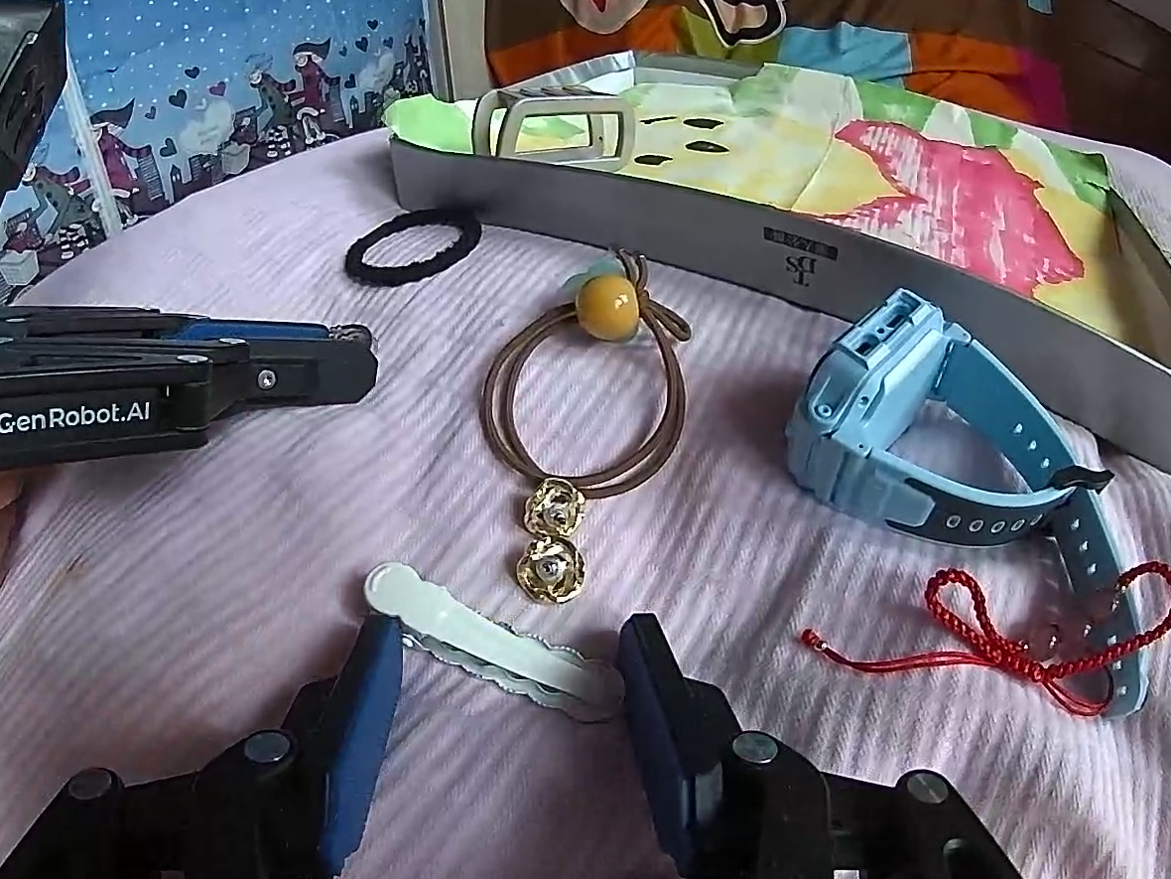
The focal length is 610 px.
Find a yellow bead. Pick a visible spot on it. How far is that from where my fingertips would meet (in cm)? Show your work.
Where the fingertips would meet: at (506, 644), depth ≈ 12.9 cm
Yellow bead: at (605, 306), depth ≈ 15.7 cm
Forward = object depth - fingertip depth = 15.7 - 12.9 = 2.8 cm
Right of the fingertips ≈ 2.7 cm
Down from the fingertips ≈ -8.2 cm
Straight-line distance = sqrt(forward^2 + right^2 + down^2) = sqrt(2.8^2 + 2.7^2 + (-8.2)^2) = 9.1 cm
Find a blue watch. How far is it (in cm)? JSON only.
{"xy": [903, 355], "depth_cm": 10.7}
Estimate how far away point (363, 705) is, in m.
0.087
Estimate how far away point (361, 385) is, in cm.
16.6
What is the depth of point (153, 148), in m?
0.668
